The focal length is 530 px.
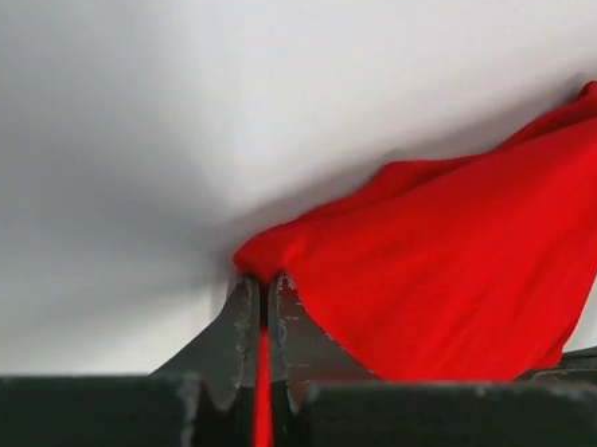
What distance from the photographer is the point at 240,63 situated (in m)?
0.12

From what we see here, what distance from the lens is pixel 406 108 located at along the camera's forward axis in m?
0.17

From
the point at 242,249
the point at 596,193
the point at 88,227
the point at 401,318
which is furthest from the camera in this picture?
the point at 596,193

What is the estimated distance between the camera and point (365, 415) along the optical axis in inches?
1.31

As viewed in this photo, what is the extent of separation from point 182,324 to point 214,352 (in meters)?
0.06

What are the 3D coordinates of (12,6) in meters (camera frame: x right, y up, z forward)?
(-0.048, 0.037, 0.085)

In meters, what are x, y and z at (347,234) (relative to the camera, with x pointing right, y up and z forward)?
(0.014, -0.003, 0.156)

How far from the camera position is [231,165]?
0.433ft

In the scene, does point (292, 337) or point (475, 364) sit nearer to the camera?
point (292, 337)

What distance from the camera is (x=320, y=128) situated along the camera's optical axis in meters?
0.15

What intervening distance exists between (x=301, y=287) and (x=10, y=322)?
0.08 meters

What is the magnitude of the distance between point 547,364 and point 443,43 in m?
0.25

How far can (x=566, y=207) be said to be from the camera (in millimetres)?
227

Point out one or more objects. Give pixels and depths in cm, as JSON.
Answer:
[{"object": "red cloth", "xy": [468, 266], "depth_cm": 19.5}]

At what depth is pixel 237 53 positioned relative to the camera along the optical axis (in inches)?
4.64

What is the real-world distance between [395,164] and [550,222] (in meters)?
0.09

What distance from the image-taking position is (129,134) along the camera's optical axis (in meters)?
0.11
